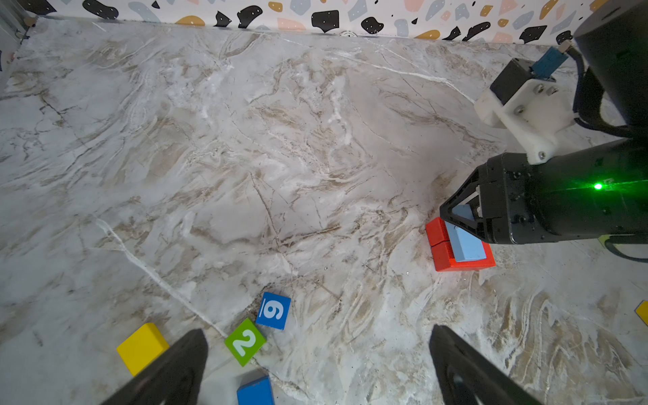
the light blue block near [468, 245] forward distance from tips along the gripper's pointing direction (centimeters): 15.3
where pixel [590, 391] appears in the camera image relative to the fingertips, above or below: below
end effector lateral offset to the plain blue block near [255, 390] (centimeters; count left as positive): +5.8
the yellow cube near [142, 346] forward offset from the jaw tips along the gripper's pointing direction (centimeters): 8.0
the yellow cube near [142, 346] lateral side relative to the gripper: left
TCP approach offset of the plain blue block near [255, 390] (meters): 0.060
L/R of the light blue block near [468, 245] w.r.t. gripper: right
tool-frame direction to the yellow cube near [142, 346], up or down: down
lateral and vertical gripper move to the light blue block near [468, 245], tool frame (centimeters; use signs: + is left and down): (-17.1, +5.9)
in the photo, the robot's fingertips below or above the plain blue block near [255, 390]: above
